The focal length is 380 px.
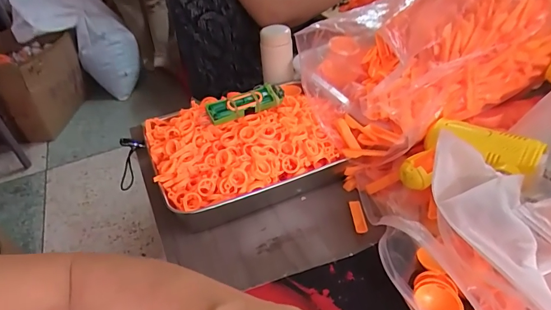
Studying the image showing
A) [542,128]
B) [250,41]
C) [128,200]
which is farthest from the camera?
[128,200]

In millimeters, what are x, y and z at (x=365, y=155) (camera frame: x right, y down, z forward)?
(122, 1, 513)

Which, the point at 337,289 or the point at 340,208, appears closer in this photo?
the point at 337,289

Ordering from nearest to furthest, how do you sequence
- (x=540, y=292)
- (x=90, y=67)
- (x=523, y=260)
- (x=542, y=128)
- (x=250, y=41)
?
(x=540, y=292) → (x=523, y=260) → (x=542, y=128) → (x=250, y=41) → (x=90, y=67)

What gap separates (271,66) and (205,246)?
1.190 feet

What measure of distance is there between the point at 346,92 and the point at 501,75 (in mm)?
207

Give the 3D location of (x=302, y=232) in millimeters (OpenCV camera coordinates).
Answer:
(35, 101, 498)

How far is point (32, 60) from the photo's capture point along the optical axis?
1.622 m

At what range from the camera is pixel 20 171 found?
1.649 metres

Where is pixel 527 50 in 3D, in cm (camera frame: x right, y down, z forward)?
(33.3, -13.8, 50.4)

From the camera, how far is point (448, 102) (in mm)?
501

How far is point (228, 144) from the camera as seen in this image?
51.1 cm

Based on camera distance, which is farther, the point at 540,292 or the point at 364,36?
the point at 364,36

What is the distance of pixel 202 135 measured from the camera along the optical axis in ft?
1.702

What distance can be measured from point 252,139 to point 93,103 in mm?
1807

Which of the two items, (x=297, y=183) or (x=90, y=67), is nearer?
(x=297, y=183)

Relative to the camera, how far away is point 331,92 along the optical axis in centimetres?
56.5

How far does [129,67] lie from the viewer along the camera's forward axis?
2.013 m

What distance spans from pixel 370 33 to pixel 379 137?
29.8cm

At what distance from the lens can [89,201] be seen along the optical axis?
5.068ft

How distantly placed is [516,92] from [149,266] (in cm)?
51.7

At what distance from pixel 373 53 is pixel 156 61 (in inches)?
64.88

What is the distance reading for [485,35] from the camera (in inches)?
20.39
